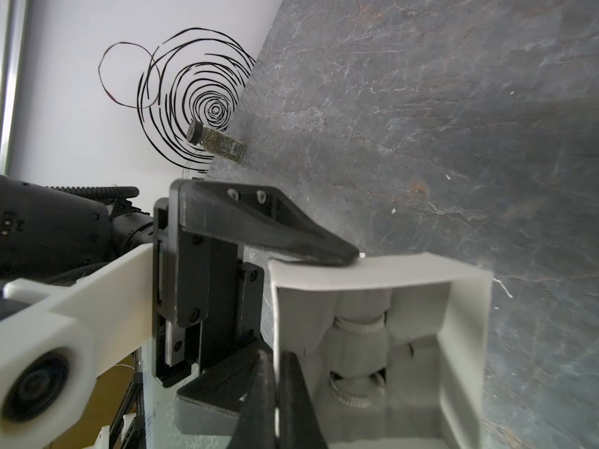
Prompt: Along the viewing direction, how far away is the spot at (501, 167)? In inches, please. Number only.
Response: 8.3

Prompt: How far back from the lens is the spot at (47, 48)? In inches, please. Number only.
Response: 16.5

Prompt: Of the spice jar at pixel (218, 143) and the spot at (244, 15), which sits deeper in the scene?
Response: spot at (244, 15)

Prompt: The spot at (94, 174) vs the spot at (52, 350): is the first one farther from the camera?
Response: Yep

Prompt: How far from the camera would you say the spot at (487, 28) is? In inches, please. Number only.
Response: 9.3

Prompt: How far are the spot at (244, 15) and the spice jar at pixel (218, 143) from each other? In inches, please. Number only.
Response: 11.8

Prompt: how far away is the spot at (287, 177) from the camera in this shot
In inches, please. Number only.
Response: 15.5

